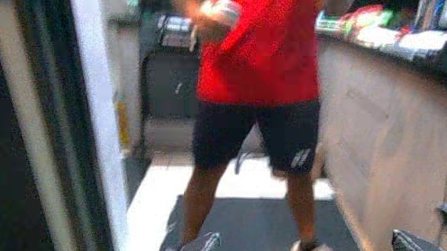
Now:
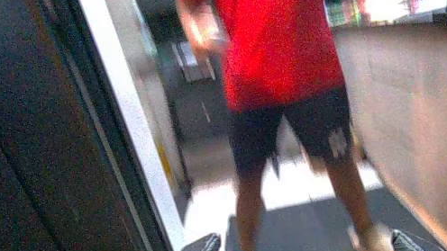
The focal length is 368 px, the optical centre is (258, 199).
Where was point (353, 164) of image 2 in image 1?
[310, 177]
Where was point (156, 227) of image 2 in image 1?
[99, 202]
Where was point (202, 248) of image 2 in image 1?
on the gripper
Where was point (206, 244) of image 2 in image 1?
on the gripper
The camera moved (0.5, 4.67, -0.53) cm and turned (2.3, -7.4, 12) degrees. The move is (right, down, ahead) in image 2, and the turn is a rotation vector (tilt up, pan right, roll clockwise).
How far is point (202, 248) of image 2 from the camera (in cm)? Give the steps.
In image 1: it moves with the camera, so can't triangulate
Depth ≈ 9.9 cm
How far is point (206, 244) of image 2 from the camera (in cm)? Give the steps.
In image 1: it moves with the camera, so can't triangulate
Depth ≈ 10.1 cm
